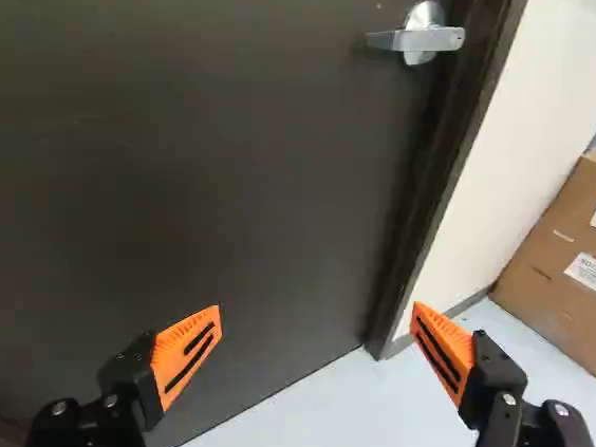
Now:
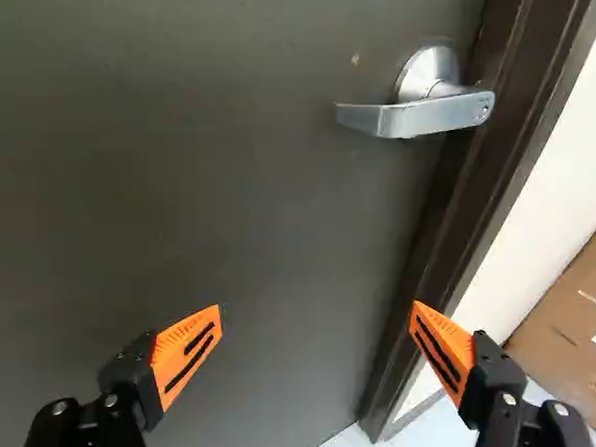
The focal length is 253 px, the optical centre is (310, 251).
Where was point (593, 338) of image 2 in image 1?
[565, 271]
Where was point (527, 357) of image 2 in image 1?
[510, 297]
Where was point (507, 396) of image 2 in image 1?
on the gripper
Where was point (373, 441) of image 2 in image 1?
[376, 358]
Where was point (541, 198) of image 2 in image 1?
[509, 125]
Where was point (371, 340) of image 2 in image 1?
[377, 253]
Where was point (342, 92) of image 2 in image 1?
[369, 28]
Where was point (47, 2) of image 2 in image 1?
out of view
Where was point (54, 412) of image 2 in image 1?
on the gripper
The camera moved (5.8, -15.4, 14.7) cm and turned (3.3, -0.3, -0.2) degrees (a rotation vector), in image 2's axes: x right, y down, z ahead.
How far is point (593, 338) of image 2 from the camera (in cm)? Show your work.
Same point in image 1: (565, 271)
Lens distortion: too large to triangulate
Depth: about 84.6 cm
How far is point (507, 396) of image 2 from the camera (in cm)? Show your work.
Same point in image 1: it moves with the camera, so can't triangulate
Depth: about 10.7 cm
